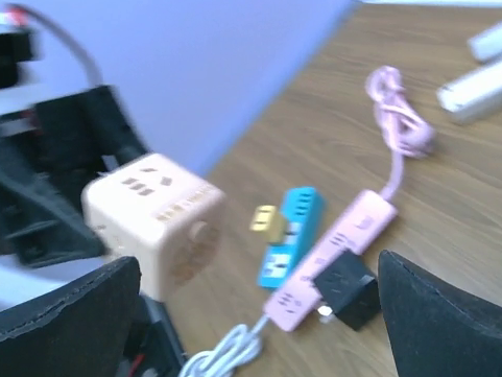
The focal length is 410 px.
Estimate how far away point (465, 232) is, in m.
0.44
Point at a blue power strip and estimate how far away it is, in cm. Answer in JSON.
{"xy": [304, 205], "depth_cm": 57.7}
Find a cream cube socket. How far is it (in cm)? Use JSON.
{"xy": [152, 212], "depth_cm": 20.6}
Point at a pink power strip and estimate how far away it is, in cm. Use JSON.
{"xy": [366, 217], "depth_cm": 49.5}
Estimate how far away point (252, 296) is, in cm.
58.2
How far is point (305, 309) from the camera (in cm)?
48.5
